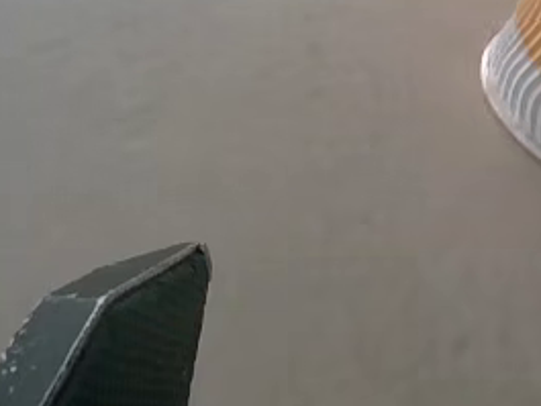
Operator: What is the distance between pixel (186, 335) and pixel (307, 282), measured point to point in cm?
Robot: 6.4 cm.
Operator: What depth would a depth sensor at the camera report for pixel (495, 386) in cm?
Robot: 14.8 cm.
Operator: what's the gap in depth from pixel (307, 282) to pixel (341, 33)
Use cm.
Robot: 6.2 cm.
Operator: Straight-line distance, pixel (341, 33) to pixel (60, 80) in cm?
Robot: 7.5 cm.
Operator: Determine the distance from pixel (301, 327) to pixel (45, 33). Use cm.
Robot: 9.4 cm.
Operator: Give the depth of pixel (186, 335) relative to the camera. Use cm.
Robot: 9.5 cm.
